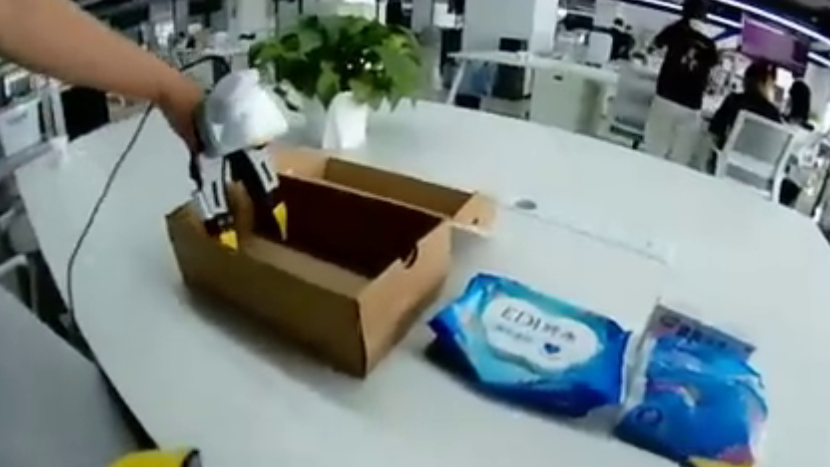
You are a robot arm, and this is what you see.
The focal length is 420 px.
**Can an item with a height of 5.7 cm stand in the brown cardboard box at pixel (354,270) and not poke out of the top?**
yes

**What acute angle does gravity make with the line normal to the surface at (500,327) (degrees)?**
4

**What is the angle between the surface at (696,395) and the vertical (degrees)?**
54

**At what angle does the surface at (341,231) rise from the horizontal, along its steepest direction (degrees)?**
82

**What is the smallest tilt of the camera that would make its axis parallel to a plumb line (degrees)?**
61

